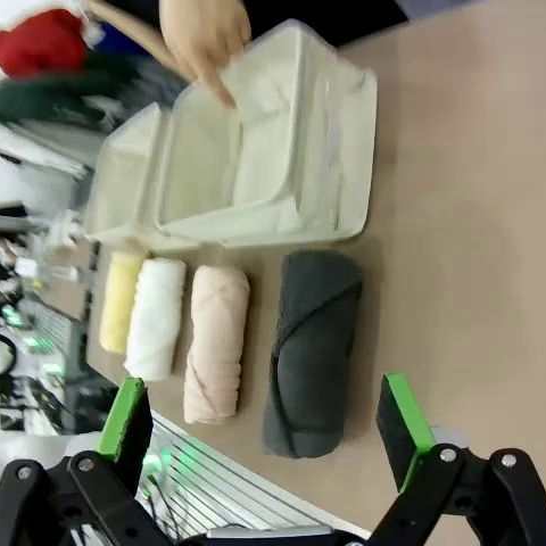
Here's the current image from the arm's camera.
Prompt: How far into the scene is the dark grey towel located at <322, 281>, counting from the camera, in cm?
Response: Estimated at 39.4 cm.

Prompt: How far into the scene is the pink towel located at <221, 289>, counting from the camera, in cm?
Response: Estimated at 53.5 cm.

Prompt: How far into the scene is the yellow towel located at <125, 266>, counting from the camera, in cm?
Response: Estimated at 80.8 cm.

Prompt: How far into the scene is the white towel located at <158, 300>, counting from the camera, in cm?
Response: Estimated at 67.0 cm.

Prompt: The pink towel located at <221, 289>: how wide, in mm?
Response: The pink towel located at <221, 289>: about 66 mm.

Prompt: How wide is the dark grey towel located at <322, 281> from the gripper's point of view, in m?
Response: About 0.077 m, judging by the image.

